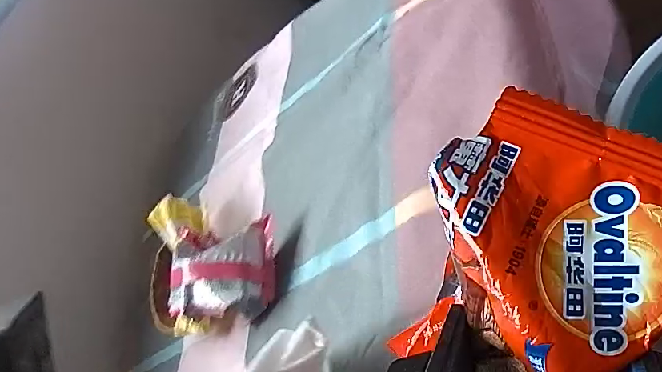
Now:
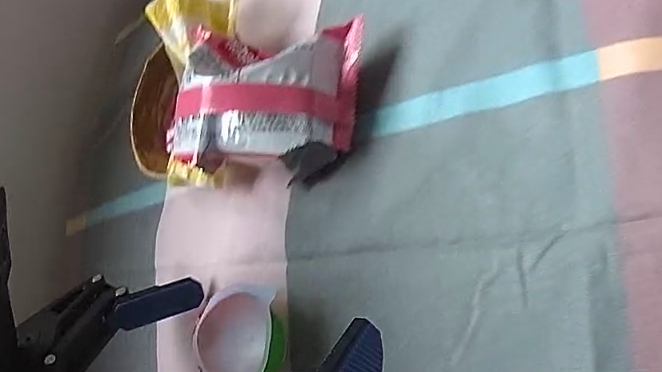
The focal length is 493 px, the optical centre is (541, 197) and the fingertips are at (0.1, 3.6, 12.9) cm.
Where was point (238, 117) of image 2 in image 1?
[203, 284]
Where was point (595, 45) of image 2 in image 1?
[395, 203]
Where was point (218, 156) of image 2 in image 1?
[197, 311]
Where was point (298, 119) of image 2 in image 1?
[237, 282]
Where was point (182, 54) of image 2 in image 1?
[173, 245]
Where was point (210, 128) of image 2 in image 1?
[189, 292]
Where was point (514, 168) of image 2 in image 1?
[354, 297]
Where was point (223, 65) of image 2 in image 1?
[196, 251]
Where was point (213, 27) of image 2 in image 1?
[193, 226]
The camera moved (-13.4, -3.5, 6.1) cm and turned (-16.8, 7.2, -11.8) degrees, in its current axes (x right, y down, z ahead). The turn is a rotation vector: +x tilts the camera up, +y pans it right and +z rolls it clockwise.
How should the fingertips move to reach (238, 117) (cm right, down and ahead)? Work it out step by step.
Same point in image 1: (203, 284)
Lens distortion: too large to triangulate
Depth by eye: about 18.4 cm
Right of the camera: about -13.3 cm
Down from the camera: about -3.5 cm
From the fingertips = (right, down, depth) - fingertips = (-13.3, -3.5, 18.4) - (0.1, 3.6, 12.9) = (-13.4, -7.1, 5.5) cm
Is that point where the fingertips would close? no
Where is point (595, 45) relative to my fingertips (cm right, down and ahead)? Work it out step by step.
Same point in image 1: (395, 203)
Lens distortion: small
Corrected for the turn = (395, 203) rotated by (16.8, -7.2, 11.8) degrees = (333, 11)
Disparity in x = 333 - 595 = -262 px
Pixels from centre = 333 - 541 = -208 px
Depth = (focal length * move right - pixels from centre * move ahead) / disparity = (493 * (-13.4) - (-208) * 6.1) / (-262) = (-6606.2 - (-1268.8)) / (-262) = -5337.4 / (-262) = 20.4 cm
Right of the camera: about 2.3 cm
Down from the camera: about -6.6 cm
From the fingertips = (right, down, depth) - fingertips = (2.3, -6.6, 20.4) - (0.1, 3.6, 12.9) = (2.2, -10.2, 7.5) cm
Is that point where the fingertips would close? no
